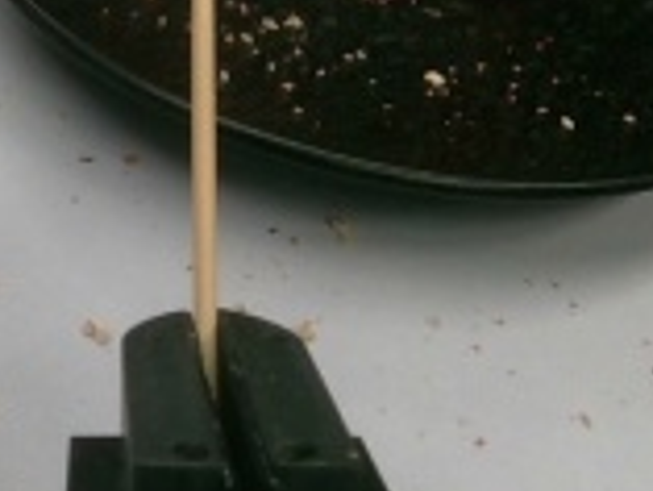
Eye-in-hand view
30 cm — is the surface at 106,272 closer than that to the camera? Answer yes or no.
yes
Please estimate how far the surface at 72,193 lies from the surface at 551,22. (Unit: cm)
approx. 12.9 cm
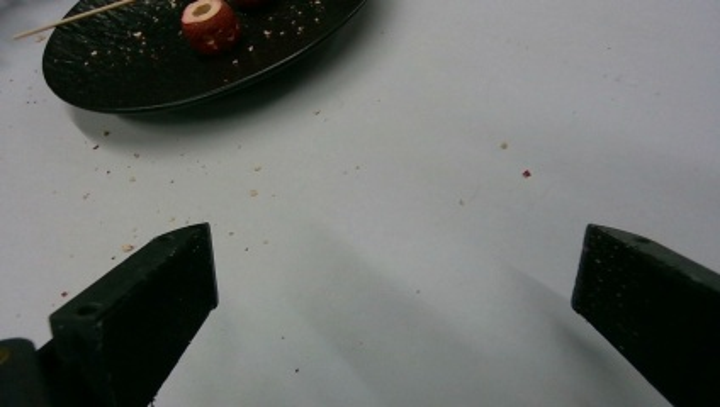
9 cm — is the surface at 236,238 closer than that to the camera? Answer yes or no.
no
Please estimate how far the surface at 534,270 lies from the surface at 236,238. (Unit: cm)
approx. 10.6 cm
